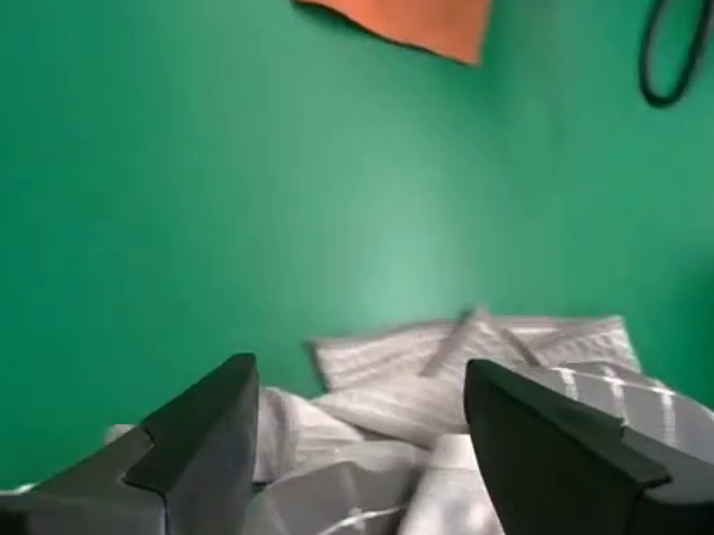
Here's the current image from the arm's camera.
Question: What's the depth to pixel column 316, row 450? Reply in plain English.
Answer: Seen from the camera, pixel column 316, row 450 lies at a depth of 9.9 inches.

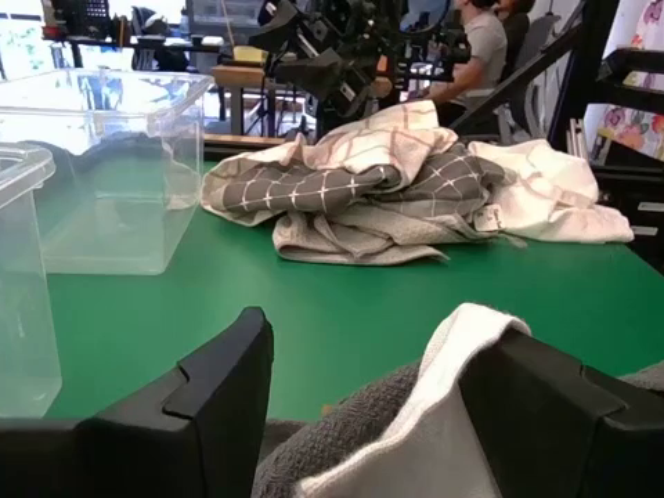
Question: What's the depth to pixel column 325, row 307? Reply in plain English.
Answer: Seen from the camera, pixel column 325, row 307 lies at a depth of 15.4 inches.

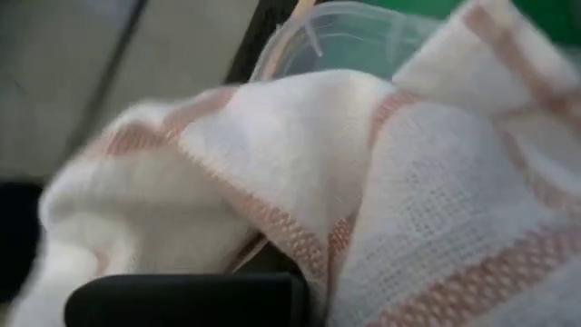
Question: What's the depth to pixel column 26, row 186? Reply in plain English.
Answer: Seen from the camera, pixel column 26, row 186 lies at a depth of 57.6 inches.

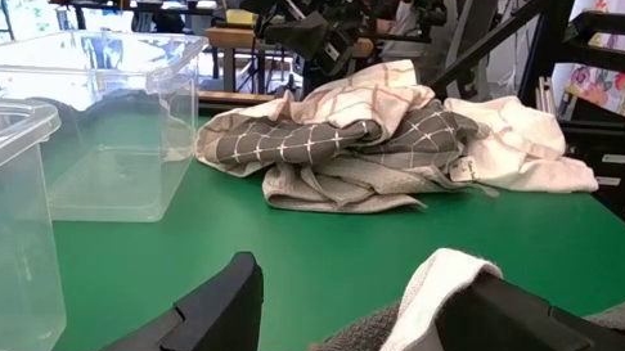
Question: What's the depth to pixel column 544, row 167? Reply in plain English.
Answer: Seen from the camera, pixel column 544, row 167 lies at a depth of 22.1 inches.

